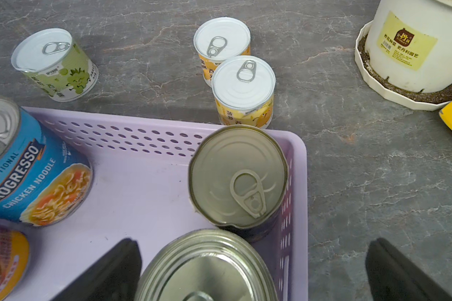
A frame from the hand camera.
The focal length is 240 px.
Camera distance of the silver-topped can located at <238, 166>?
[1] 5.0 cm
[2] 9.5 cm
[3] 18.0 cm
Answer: [3]
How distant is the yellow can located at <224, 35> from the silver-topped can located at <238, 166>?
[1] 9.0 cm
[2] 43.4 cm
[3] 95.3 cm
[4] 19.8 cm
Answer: [4]
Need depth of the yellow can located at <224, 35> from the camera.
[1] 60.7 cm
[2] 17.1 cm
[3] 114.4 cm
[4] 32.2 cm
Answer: [4]
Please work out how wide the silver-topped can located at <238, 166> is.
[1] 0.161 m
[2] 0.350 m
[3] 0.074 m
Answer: [3]
